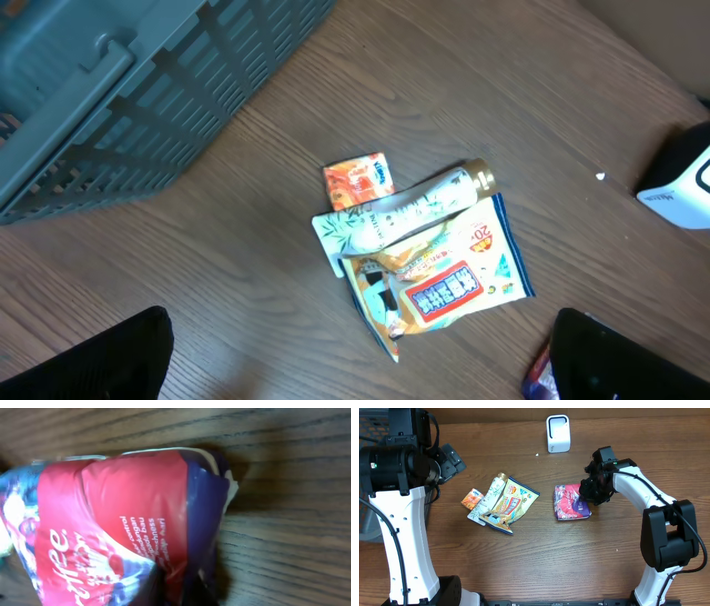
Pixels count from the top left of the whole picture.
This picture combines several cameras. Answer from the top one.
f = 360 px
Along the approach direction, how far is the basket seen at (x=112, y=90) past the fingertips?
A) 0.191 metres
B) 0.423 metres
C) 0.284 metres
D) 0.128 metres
D)
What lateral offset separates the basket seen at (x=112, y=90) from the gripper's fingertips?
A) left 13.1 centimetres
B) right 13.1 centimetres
A)
